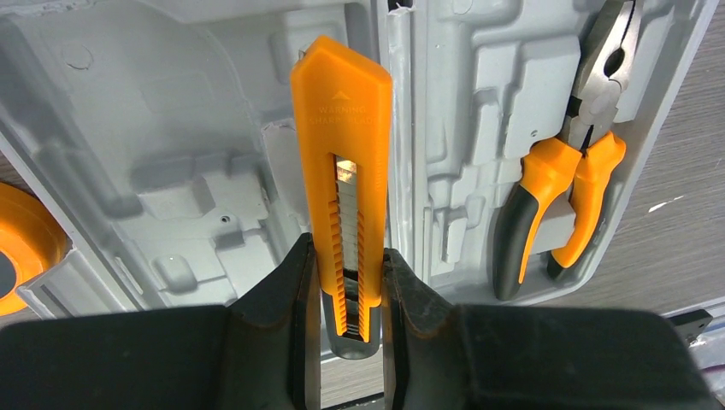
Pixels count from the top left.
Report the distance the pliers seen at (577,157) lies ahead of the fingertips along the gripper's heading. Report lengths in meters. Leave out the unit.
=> 0.042
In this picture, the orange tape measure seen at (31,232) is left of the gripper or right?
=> left
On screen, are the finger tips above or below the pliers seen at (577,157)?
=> below
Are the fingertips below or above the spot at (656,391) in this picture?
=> above
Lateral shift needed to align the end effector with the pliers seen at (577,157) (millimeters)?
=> 101 to the right
